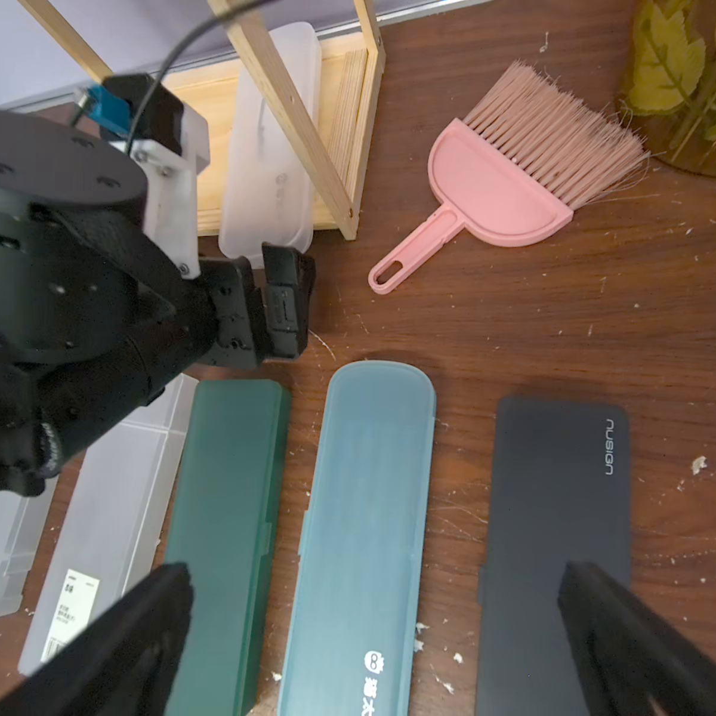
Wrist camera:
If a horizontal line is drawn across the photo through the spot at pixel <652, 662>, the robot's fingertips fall above it.
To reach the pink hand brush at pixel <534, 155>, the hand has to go right.
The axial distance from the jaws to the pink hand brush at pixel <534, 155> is 26.9 cm.
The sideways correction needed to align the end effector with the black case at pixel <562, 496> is 11.0 cm right.
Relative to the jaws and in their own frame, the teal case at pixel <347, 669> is 0.6 cm left, 16.1 cm down and 6.8 cm forward.
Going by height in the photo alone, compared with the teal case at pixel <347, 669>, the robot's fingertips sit higher.
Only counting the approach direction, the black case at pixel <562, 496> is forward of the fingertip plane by 10.1 cm.
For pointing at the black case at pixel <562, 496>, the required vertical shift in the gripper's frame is down.
